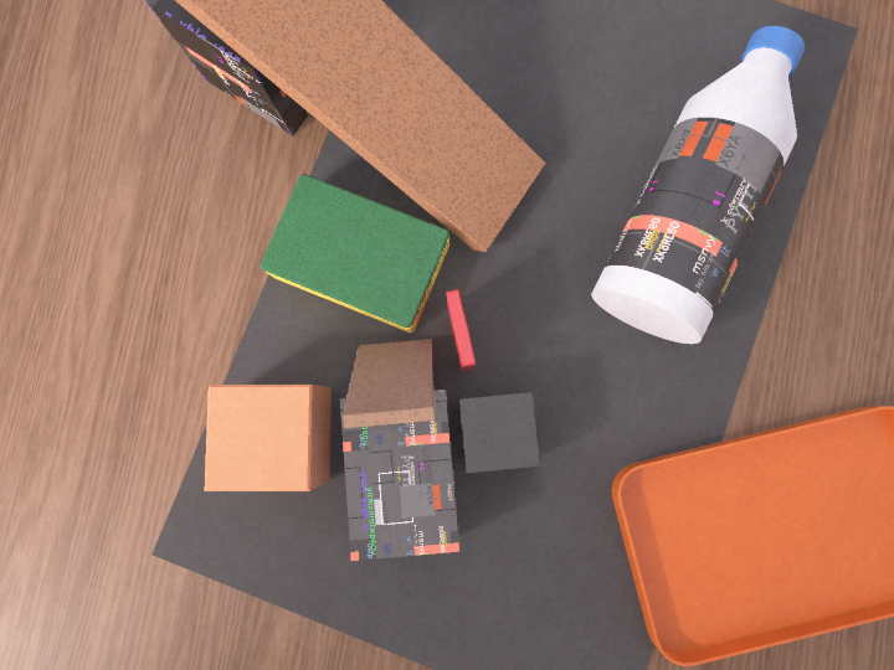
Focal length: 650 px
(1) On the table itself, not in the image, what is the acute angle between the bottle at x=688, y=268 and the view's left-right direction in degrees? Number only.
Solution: 63
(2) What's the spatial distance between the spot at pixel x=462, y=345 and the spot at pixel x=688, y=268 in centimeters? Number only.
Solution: 12
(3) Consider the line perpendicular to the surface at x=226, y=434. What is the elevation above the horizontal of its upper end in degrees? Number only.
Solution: 90
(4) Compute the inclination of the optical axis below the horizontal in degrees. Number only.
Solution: 83
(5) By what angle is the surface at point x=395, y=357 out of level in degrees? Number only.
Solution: 59
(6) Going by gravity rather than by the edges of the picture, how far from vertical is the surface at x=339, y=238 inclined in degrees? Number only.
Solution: 90
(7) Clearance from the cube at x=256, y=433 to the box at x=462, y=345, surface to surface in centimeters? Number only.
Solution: 8
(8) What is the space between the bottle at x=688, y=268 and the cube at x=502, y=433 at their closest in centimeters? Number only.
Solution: 7
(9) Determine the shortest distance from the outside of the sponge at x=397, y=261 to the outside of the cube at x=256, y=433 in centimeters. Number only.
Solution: 5
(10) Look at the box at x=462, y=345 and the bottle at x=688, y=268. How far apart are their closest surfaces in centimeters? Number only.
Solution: 7
